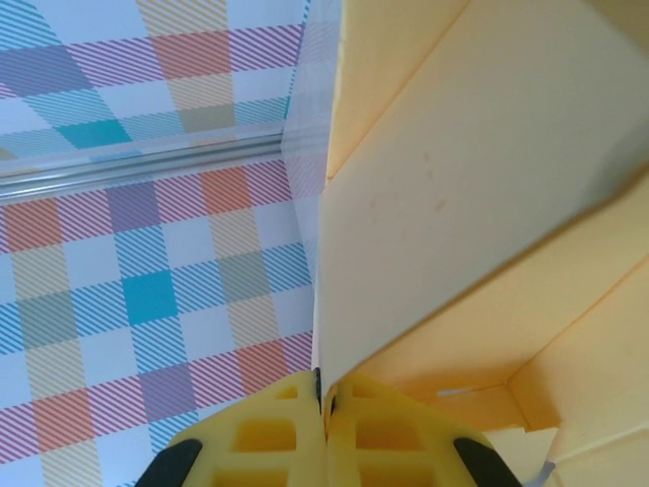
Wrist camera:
Roughly how much farther back than point (41, 19) is point (231, 315)? A rough figure will do.
approx. 372 millimeters

Estimate the camera's range to point (169, 25). A rough figure will do.
approx. 422 millimeters

How much distance separates the camera from point (55, 417)? A rough figure will do.
approx. 671 millimeters

how far away is point (192, 142) from point (41, 19)
A rough figure will do.
approx. 349 millimeters

nearer the camera? point (165, 33) or point (192, 142)
point (165, 33)

Camera distance of point (221, 184)? A rough figure will do.
approx. 781 millimeters

